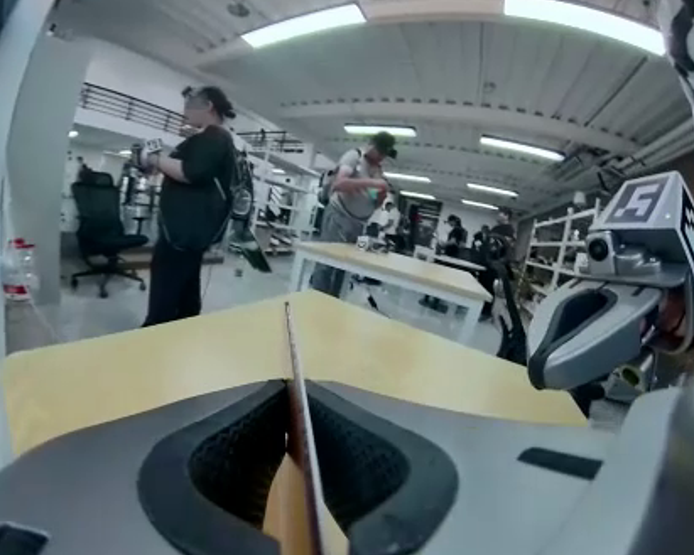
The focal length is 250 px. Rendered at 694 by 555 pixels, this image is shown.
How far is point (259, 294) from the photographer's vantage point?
2588 mm

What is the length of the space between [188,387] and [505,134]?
189.68 inches

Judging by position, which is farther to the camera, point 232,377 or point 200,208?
point 200,208

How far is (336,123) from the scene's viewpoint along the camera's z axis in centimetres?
433.2

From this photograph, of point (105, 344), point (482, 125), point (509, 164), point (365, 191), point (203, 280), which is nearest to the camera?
point (105, 344)

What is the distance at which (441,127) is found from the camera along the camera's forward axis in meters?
3.831

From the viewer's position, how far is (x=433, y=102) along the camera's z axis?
10.413 ft

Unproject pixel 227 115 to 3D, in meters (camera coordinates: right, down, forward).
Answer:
(-0.643, -0.925, 1.170)

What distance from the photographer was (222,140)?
1.082 metres

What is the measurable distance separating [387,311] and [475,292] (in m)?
2.035

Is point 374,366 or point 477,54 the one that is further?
point 477,54

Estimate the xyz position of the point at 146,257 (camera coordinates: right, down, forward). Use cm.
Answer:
(-223.6, -20.3, 230.5)

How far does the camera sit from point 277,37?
1673 millimetres

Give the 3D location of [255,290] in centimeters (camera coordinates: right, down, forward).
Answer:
(-98.1, 15.8, 265.4)

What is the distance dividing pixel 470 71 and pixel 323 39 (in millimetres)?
1653

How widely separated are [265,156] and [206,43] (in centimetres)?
192.8

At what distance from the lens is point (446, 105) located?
10.435 ft

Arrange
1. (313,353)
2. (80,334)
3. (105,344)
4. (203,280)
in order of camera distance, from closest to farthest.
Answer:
1. (105,344)
2. (313,353)
3. (80,334)
4. (203,280)

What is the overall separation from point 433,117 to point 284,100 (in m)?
2.431

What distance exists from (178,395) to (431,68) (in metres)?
3.513

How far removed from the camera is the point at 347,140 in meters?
4.707

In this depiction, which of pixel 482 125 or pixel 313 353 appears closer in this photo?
pixel 313 353

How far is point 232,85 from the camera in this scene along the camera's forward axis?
118.77 inches
